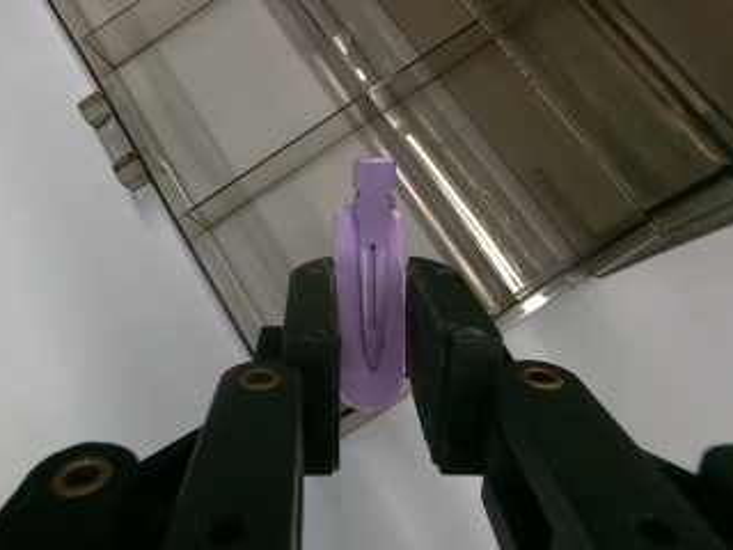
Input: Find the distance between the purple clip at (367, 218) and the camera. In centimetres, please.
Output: 9.2 cm
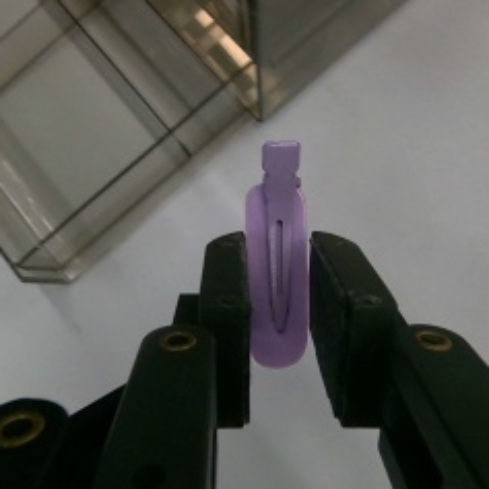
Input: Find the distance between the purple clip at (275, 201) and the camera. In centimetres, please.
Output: 9.2 cm
